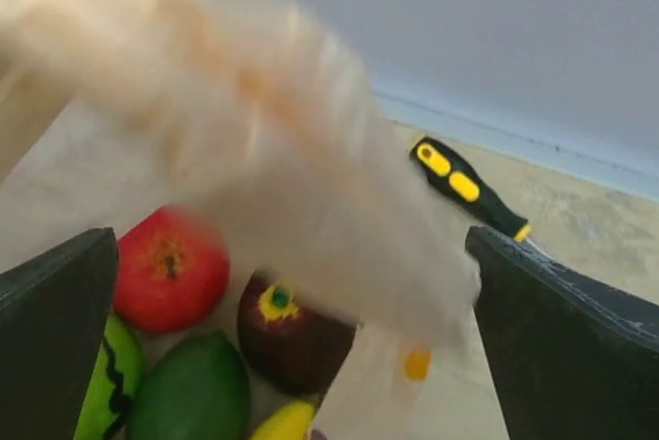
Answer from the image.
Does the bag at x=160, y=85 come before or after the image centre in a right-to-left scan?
after
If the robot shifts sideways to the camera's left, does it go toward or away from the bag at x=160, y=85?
toward
